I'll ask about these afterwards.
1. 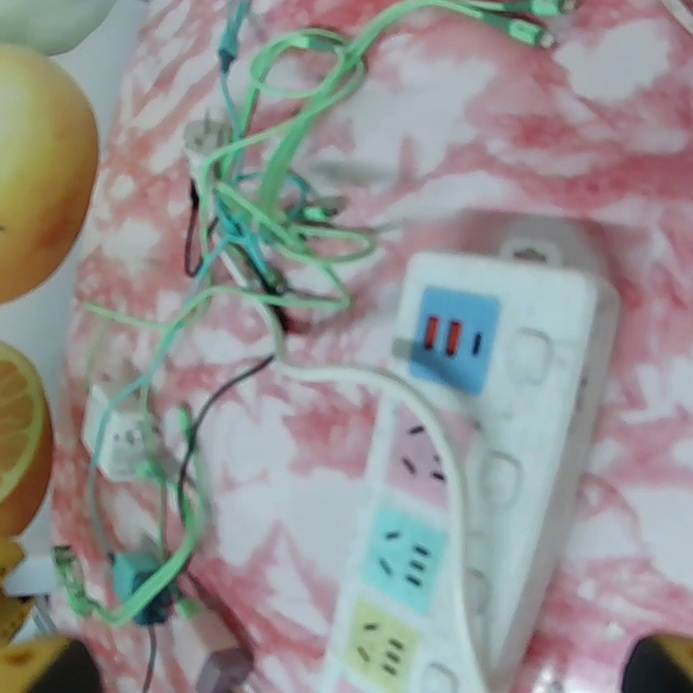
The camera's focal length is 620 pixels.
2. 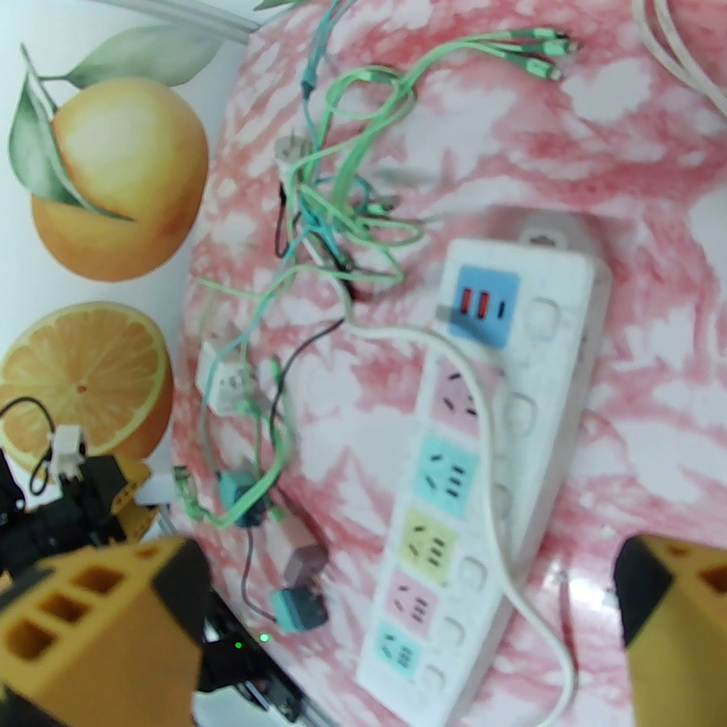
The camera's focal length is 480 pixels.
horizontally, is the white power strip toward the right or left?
Right.
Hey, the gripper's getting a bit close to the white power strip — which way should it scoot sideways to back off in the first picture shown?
Left.
